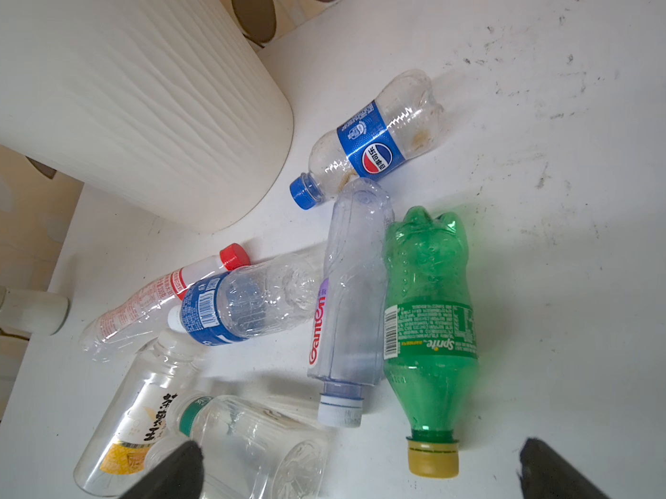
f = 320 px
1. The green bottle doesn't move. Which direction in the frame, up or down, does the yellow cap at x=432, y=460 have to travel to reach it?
up
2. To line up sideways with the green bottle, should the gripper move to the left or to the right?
right
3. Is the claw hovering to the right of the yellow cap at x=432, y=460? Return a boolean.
false
